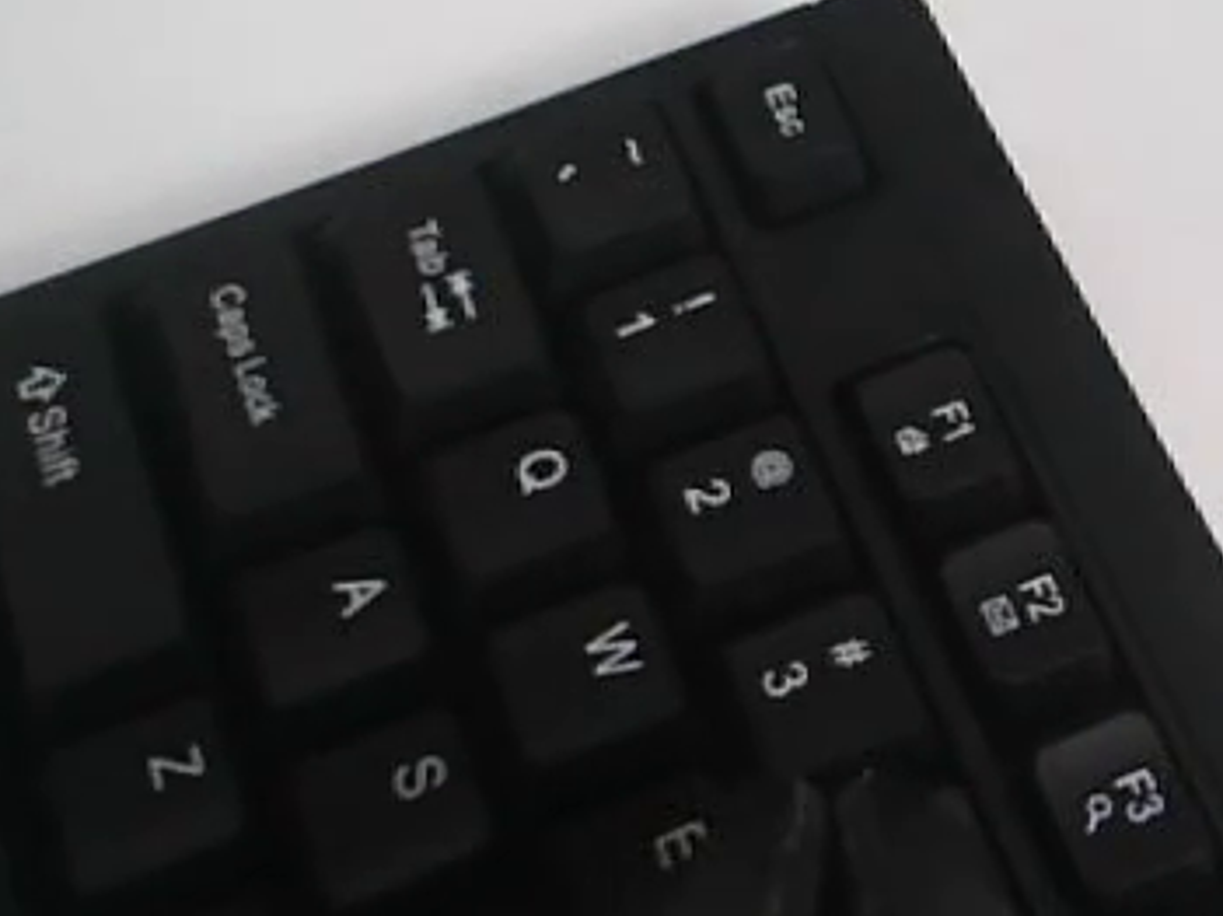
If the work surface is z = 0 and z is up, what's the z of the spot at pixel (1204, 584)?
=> About 1.9 centimetres
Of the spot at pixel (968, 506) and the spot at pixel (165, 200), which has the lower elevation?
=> The spot at pixel (165, 200)
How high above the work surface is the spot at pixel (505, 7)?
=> About 0.0 centimetres
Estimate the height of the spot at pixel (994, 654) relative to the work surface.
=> About 2.2 centimetres
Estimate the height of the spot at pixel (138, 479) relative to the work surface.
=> About 1.8 centimetres
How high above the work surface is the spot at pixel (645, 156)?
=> About 1.9 centimetres
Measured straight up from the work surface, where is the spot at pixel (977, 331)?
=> About 1.8 centimetres
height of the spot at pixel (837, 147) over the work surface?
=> About 2.0 centimetres
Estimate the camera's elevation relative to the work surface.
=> About 16.9 centimetres
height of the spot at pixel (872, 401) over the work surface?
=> About 2.0 centimetres
